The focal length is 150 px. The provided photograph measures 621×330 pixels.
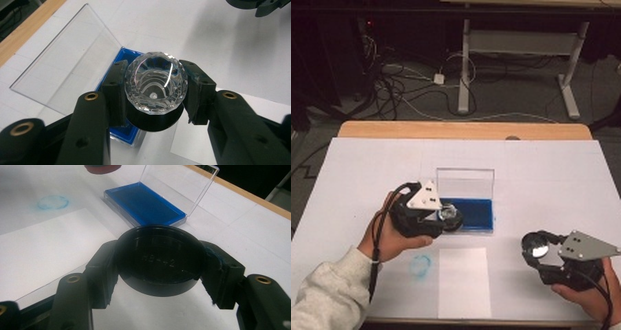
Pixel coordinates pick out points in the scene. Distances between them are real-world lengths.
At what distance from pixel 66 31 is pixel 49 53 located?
0.109 feet

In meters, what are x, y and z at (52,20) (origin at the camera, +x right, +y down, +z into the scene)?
(-0.215, -0.144, 0.340)

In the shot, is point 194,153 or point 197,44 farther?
point 197,44

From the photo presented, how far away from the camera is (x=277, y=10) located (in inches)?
10.76

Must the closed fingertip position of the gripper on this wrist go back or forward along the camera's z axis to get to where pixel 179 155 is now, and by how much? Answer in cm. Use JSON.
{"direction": "forward", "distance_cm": 7.4}

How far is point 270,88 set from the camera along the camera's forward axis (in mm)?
207

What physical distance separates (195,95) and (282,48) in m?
0.251

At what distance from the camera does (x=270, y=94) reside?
20.3 centimetres

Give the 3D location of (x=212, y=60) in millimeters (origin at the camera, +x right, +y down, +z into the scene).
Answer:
(107, -35, 239)

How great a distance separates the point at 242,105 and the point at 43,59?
0.190 m

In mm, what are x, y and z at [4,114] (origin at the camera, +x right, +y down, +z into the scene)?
(-228, 51, 239)

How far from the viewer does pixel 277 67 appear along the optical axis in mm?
220

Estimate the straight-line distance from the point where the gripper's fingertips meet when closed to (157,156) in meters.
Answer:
0.123

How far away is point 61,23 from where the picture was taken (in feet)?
1.086

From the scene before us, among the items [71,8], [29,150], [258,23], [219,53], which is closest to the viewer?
[29,150]

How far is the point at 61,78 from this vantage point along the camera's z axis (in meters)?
0.258

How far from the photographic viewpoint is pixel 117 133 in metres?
0.188

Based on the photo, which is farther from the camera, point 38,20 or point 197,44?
point 38,20

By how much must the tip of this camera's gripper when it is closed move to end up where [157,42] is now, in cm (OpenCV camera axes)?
(1.7, -6.8, 16.4)

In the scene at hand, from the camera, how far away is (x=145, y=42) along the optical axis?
0.275m

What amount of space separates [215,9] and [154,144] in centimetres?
27.8

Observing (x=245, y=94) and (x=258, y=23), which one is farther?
(x=258, y=23)

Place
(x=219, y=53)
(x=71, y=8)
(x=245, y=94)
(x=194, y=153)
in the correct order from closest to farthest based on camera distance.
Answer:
(x=194, y=153)
(x=245, y=94)
(x=219, y=53)
(x=71, y=8)

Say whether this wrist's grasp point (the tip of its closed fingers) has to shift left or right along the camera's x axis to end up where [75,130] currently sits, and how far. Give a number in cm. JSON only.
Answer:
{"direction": "left", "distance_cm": 3.1}

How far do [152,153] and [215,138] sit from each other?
0.426 ft

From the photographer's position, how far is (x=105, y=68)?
0.847ft
